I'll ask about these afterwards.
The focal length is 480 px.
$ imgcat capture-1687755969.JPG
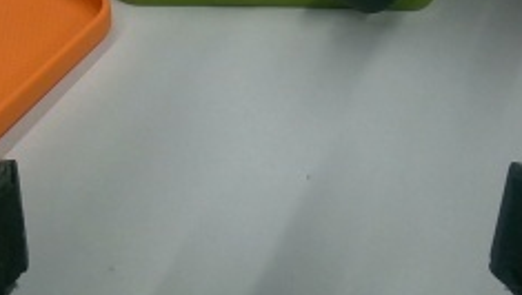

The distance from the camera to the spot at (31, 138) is 15.6 centimetres.
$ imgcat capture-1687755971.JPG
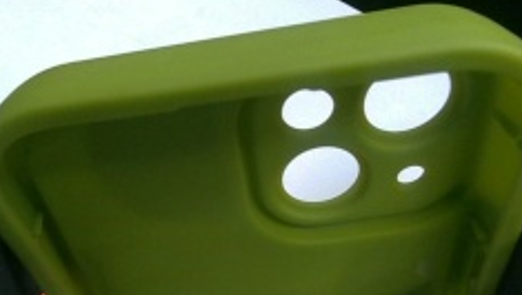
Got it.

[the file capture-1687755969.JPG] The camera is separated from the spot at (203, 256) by 14.7 centimetres.
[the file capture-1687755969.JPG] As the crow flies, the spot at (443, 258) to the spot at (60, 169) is 12.8 centimetres.
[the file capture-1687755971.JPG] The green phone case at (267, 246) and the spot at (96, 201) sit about 3.0 centimetres from each other.
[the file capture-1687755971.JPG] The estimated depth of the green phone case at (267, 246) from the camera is 8.4 centimetres.
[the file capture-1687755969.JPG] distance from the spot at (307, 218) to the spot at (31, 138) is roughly 9.6 centimetres
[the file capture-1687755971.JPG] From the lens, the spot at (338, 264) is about 8.8 centimetres away.
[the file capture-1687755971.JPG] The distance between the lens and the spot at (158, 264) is 8.2 centimetres.
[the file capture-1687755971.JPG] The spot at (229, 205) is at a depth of 7.8 centimetres.
